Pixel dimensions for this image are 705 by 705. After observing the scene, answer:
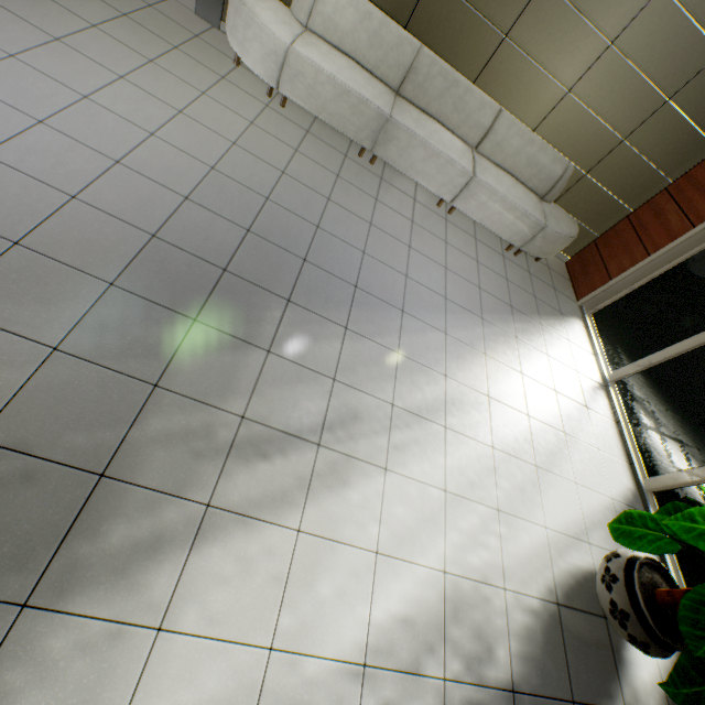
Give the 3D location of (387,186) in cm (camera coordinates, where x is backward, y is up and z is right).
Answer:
(-432, 203, 43)

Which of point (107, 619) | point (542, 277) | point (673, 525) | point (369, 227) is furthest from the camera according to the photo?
point (542, 277)

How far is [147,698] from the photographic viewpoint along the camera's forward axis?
1372 millimetres

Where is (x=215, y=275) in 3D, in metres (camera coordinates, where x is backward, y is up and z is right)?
(-2.49, 0.54, -0.97)

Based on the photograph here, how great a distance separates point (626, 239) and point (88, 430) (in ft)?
21.2

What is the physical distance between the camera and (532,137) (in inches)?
177

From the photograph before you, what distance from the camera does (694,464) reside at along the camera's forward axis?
3473mm

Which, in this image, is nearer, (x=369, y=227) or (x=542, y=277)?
(x=369, y=227)

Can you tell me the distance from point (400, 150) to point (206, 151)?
2.23 m

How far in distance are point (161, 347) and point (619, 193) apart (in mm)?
6094

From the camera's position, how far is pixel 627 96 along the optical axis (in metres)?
4.13

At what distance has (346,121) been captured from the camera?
4.03 metres

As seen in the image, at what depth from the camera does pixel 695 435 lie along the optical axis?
356 centimetres

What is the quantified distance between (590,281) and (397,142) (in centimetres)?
355

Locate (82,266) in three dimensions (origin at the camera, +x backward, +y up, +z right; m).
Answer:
(-2.08, 0.51, -1.60)

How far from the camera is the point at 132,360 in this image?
76.9 inches

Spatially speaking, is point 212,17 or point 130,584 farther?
point 212,17

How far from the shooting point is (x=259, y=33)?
3.59m

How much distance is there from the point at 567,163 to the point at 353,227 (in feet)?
10.9

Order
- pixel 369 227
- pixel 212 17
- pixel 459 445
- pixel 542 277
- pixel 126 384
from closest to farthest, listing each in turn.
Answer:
pixel 126 384
pixel 459 445
pixel 369 227
pixel 212 17
pixel 542 277

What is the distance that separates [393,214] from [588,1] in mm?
2815

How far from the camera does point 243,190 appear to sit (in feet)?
10.1

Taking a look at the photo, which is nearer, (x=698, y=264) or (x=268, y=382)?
(x=268, y=382)
